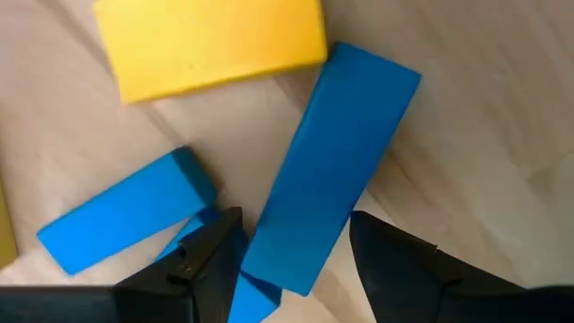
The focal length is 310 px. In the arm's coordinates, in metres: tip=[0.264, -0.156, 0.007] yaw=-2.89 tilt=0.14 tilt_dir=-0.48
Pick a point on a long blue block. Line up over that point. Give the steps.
Long blue block: at (333, 159)
Spot straight below the gripper: (302, 225)
Error right in the picture ~ 0.010 m
Error up in the picture ~ 0.025 m
Picture right, in the arm's axes = (cos(yaw), sin(yaw)) = (cos(-2.89), sin(-2.89)) = (-0.969, -0.249)
Picture up, in the arm's axes = (-sin(yaw), cos(yaw)) = (0.249, -0.969)
Move = error right * picture right + error up * picture up = 0.010 * (-0.969, -0.249) + 0.025 * (0.249, -0.969) = (-0.003, -0.027) m
Goal = tip + move = (0.264, -0.156) + (-0.003, -0.027) = (0.261, -0.183) m
Length of the move = sqrt((-0.003)**2 + (-0.027)**2) = 0.027 m
Lined up already (within 0.02 m)? 0.027 >= 0.02, so no
